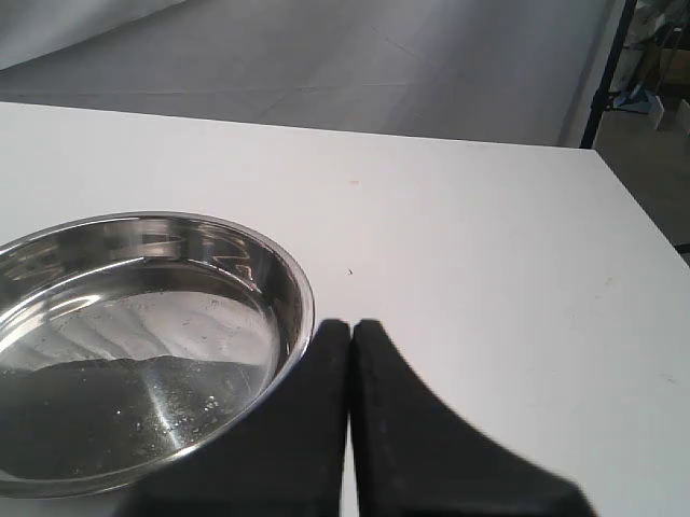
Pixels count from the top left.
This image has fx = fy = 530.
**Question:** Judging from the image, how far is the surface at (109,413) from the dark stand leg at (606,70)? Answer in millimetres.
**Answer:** Straight line: 1043 millimetres.

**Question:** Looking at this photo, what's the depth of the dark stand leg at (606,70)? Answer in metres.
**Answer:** Close to 1.019 metres.

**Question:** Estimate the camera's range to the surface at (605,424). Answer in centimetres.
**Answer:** Roughly 32.2 centimetres.

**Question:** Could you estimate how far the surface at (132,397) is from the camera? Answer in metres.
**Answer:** The camera is 0.308 metres from the surface at (132,397).

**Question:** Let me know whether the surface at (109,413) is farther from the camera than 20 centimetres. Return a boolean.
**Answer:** true

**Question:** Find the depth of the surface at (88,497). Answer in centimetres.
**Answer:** Around 21.5 centimetres.

